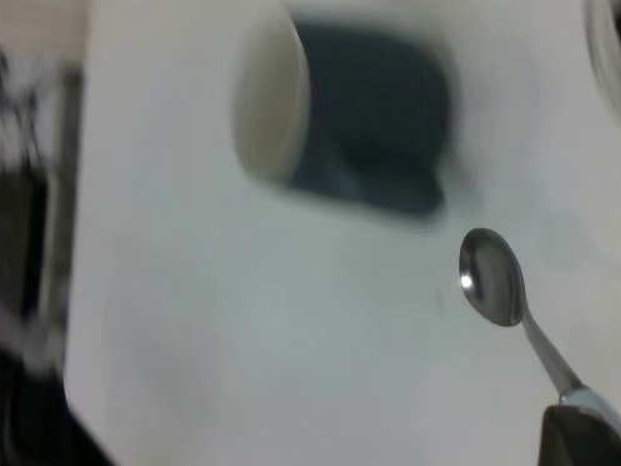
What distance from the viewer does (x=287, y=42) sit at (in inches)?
13.90

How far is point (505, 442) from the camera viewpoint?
1.157 feet

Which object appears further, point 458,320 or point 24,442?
point 24,442

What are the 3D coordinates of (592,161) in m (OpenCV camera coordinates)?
(0.117, -0.030, 0.316)

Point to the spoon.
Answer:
(500,287)

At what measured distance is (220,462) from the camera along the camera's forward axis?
0.598m

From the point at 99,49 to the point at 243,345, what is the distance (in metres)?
0.469

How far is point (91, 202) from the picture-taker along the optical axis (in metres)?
0.894

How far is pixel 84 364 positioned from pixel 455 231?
25.27 inches

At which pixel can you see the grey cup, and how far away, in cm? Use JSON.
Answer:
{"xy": [348, 117], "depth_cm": 34.4}

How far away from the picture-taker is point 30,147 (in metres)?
1.462

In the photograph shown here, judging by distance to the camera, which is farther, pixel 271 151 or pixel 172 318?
pixel 172 318

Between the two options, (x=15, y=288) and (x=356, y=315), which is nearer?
(x=356, y=315)

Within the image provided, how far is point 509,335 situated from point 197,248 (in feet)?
1.149

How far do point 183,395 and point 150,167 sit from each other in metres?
0.224

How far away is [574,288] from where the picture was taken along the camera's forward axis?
1.060ft

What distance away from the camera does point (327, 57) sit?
0.343 m

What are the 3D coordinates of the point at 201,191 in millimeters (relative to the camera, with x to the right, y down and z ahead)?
(-92, -35, 641)

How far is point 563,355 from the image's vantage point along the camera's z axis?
32.6 centimetres
